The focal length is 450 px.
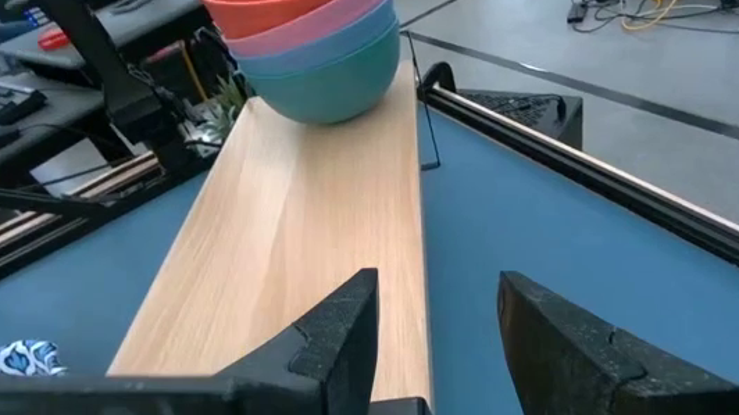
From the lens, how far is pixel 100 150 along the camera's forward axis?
1.01m

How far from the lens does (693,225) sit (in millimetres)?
404

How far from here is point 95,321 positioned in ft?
1.82

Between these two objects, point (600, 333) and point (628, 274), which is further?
point (628, 274)

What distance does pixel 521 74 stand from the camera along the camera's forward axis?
2.49m

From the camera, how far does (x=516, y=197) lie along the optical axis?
0.52 m

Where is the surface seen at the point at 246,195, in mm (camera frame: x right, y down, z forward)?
(-98, -10, 374)

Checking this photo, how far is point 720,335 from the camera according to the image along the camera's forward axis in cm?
33.5

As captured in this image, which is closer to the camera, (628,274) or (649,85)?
(628,274)

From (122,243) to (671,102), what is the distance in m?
2.21

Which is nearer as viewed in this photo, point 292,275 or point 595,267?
point 292,275

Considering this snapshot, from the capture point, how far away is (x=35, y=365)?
469 mm

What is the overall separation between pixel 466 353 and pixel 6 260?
685 mm

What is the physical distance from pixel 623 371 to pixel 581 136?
120.0cm

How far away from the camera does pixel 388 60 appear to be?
38.9 cm

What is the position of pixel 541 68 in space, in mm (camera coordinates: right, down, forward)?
(964, -778, 2486)

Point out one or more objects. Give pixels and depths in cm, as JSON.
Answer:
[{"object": "shelf", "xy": [296, 250], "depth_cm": 30.0}]
